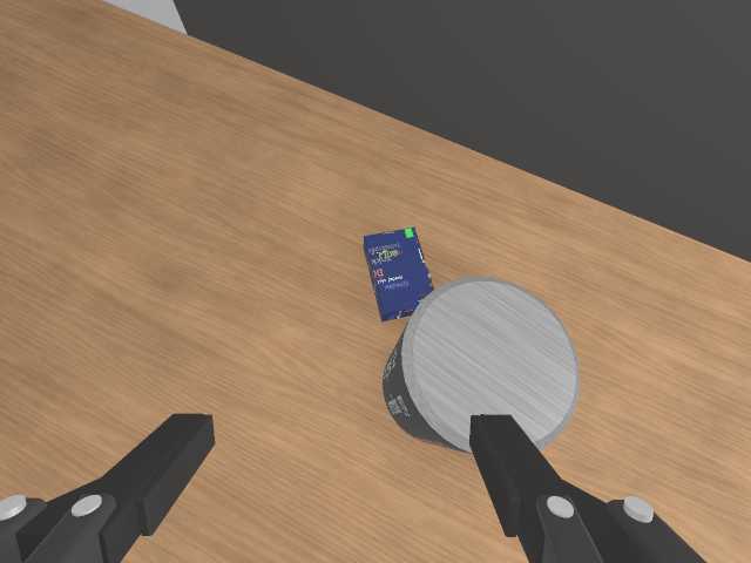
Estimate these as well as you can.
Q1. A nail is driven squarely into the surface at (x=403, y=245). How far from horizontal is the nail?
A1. Roughly 90 deg

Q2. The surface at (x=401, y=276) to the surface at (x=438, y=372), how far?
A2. Roughly 0.12 meters

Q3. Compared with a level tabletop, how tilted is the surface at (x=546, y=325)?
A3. Roughly 0 deg

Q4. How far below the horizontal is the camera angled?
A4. Roughly 67 deg

